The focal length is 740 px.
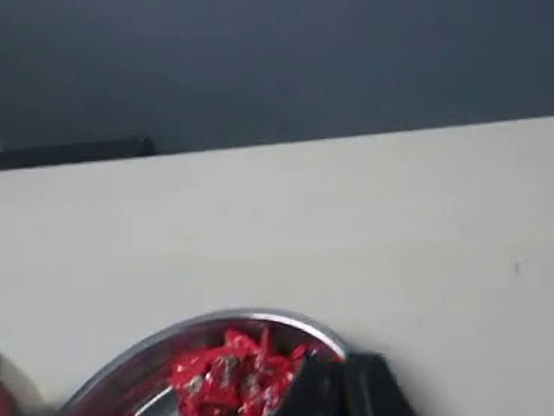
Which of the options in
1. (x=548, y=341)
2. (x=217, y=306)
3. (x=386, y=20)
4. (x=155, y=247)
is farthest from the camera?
(x=386, y=20)

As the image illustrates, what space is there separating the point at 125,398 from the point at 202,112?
0.70 metres

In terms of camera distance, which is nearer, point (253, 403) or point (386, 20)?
point (253, 403)

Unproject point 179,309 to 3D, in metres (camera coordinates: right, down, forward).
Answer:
(-0.078, 0.082, 0.609)

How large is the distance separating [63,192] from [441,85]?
1.655 ft

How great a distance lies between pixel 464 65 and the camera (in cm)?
95.3

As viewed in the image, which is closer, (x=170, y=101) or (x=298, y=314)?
(x=298, y=314)

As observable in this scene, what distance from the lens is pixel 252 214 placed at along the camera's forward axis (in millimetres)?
670

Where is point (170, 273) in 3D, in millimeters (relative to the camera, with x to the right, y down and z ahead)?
(-90, 56, 646)

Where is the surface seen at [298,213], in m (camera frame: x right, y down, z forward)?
(0.019, 0.005, 0.651)

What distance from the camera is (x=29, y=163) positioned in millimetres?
1281

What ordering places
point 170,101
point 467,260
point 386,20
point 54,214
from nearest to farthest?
point 467,260, point 54,214, point 386,20, point 170,101

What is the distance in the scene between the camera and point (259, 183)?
2.305 feet

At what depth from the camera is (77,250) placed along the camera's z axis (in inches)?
28.03

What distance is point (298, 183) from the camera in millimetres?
684

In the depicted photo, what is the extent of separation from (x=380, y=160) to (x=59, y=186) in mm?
349

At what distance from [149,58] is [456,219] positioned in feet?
2.21

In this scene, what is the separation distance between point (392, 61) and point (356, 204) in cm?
41.0

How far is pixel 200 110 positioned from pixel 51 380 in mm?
642

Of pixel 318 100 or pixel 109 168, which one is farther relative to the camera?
pixel 318 100

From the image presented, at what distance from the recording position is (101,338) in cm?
61.4

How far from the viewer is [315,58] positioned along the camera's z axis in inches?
40.36

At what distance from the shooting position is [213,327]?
1.762 ft
